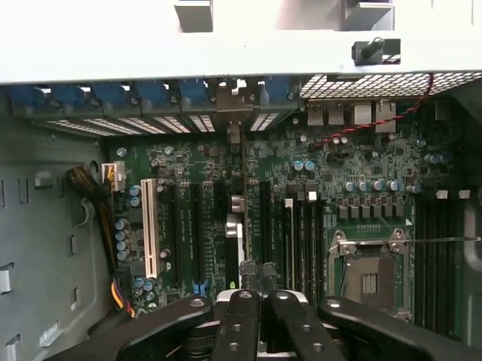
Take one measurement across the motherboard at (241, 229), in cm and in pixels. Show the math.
True size ≈ 31.3 cm
Edge pixels: (115, 237), (459, 216)
Size in the image = √((459 − 115)² + (237 − 216)²) = 345 px
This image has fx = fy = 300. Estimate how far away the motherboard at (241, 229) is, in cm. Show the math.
Distance = focal length × true size / size in the image = 300 × 31.3 / 345 = 27.2 cm
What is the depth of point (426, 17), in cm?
27.9
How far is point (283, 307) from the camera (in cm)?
10.2
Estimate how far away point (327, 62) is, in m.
0.114
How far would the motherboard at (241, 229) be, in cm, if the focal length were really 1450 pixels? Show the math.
Distance = focal length × true size / size in the image = 1450 × 31.3 / 345 = 131.6 cm
